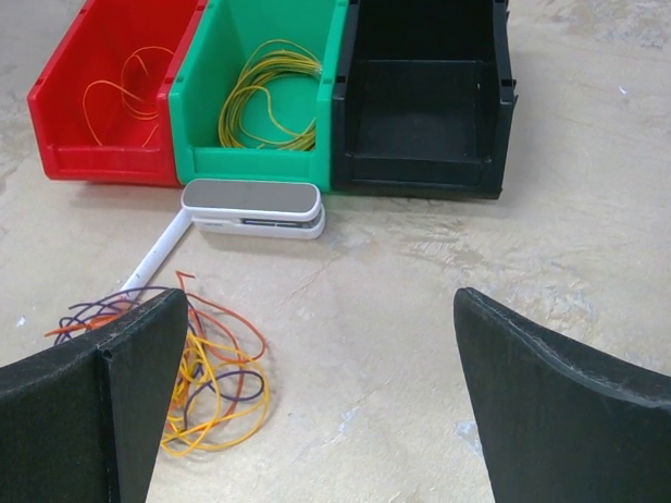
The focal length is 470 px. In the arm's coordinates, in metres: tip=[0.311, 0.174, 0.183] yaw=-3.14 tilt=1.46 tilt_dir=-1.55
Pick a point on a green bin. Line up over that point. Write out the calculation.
Green bin: pixel (259, 12)
Where the gripper would land: (359, 420)
Error right in the image: about -0.070 m
Error up in the image: about 0.335 m
Image right, in the arm's axes = (cos(yaw), sin(yaw)) = (cos(-3.14), sin(-3.14)) = (-1.000, -0.002)
Image up, in the arm's axes = (-sin(yaw), cos(yaw)) = (0.002, -1.000)
Move = error right * image right + error up * image up = -0.070 * (-1.000, -0.002) + 0.335 * (0.002, -1.000) = (0.071, -0.335) m
Goal = tip + move = (0.311, 0.174) + (0.071, -0.335) = (0.382, -0.161) m
Length of the move = sqrt(0.071^2 + (-0.335)^2) = 0.342 m
Lined up before moving (within 0.02 m)? 0.342 >= 0.02, so no
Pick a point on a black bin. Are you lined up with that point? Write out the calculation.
Black bin: pixel (422, 106)
Where the gripper would land: (359, 420)
Error right in the image: about 0.067 m
Error up in the image: about 0.262 m
Image right, in the arm's axes = (cos(yaw), sin(yaw)) = (cos(-3.14), sin(-3.14)) = (-1.000, -0.002)
Image up, in the arm's axes = (-sin(yaw), cos(yaw)) = (0.002, -1.000)
Move = error right * image right + error up * image up = 0.067 * (-1.000, -0.002) + 0.262 * (0.002, -1.000) = (-0.066, -0.262) m
Goal = tip + move = (0.311, 0.174) + (-0.066, -0.262) = (0.245, -0.088) m
Length of the move = sqrt((-0.066)^2 + (-0.262)^2) = 0.270 m
Lined up (within 0.02 m)? 0.270 >= 0.02, so no
